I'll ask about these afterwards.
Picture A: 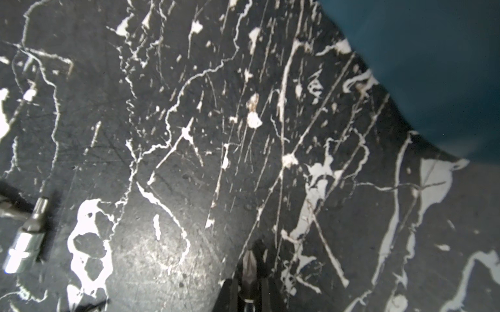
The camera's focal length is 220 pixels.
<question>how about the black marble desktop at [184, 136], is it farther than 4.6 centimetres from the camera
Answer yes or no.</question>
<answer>yes</answer>
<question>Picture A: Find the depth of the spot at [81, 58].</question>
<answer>11.0 centimetres</answer>
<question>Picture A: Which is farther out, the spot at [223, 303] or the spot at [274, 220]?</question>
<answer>the spot at [274, 220]</answer>
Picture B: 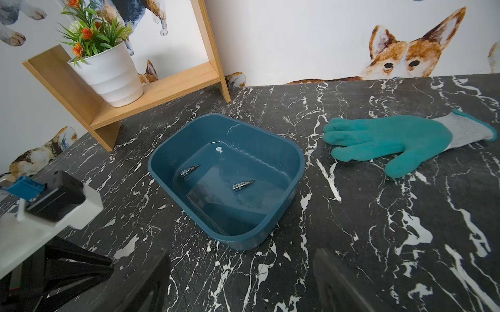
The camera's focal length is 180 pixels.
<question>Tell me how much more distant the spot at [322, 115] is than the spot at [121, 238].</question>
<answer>9.1 centimetres</answer>
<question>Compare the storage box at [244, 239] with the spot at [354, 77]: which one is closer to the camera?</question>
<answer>the storage box at [244, 239]</answer>
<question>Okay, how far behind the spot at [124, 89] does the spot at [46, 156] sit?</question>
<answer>11.4 centimetres</answer>
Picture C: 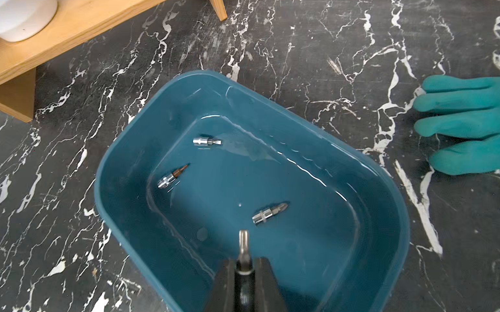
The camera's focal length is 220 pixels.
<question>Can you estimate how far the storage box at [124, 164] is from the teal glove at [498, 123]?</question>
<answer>36.0 centimetres</answer>
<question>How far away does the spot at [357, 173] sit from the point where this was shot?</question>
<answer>17.8 centimetres</answer>
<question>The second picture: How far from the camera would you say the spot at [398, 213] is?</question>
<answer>22.4 centimetres</answer>
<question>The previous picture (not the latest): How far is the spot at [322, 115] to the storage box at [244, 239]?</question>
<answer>31.4 centimetres</answer>
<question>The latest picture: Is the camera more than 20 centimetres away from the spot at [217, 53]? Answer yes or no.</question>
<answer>yes</answer>
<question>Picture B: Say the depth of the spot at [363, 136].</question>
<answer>29.4 centimetres</answer>
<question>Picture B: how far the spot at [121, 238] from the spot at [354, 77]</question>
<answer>62.6 centimetres</answer>
